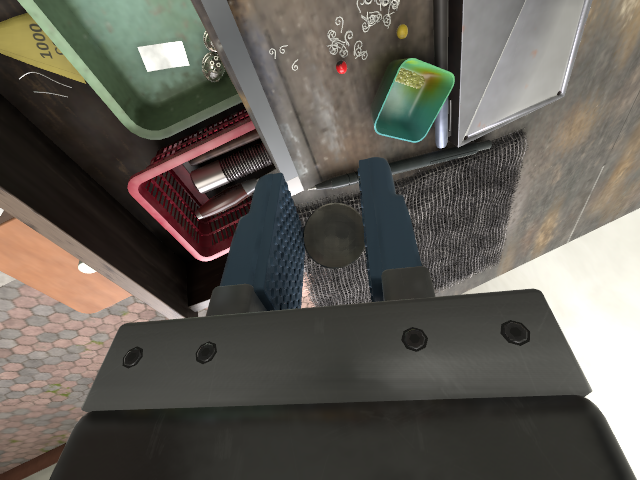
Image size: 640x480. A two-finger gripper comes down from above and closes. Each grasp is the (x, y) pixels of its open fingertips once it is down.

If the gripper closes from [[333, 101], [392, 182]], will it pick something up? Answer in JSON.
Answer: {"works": false, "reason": "slips"}

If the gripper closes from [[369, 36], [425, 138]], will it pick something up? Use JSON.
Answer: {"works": true}

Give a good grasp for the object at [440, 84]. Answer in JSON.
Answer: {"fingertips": [[348, 140], [455, 34]]}

